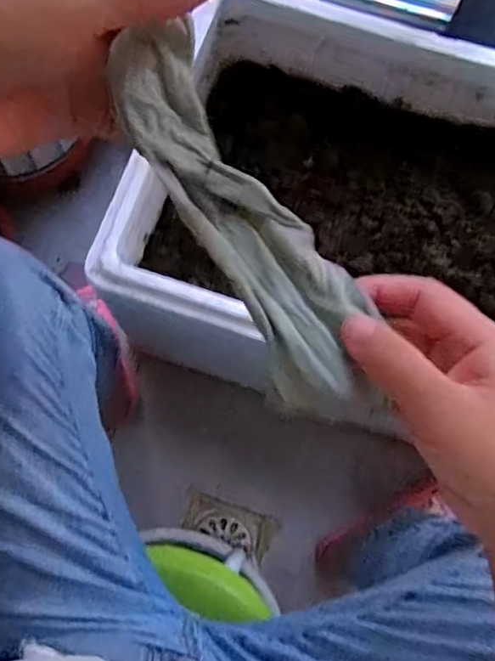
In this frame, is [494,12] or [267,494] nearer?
[494,12]

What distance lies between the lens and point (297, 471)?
0.790m

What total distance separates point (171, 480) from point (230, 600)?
8.47 inches

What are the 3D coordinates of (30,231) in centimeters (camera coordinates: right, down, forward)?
(-31.2, -14.1, 83.7)

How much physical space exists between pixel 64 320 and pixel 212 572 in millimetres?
332

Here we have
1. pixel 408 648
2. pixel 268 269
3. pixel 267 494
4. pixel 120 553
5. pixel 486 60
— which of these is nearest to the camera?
pixel 268 269

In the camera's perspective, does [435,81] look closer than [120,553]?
No

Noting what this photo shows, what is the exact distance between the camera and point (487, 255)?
2.060 ft

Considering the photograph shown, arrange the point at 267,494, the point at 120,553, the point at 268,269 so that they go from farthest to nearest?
the point at 267,494 → the point at 120,553 → the point at 268,269

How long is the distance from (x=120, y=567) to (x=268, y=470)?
36.3 centimetres

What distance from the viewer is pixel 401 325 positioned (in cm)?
26.8

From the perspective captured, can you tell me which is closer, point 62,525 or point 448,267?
point 62,525

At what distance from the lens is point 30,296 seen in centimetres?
40.7

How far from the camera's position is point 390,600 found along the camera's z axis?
1.433 feet

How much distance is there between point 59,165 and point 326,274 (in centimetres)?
65.3

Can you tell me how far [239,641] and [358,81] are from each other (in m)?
0.565

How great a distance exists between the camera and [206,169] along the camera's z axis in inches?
9.53

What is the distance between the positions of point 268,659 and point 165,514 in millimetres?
343

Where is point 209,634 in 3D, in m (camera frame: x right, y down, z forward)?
(-0.031, 0.246, 0.472)

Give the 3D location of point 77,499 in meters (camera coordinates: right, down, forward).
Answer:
(-0.125, 0.125, 0.426)

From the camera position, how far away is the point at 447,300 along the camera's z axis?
0.257 metres

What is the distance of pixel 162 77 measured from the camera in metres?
0.232

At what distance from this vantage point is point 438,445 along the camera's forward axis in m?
0.235
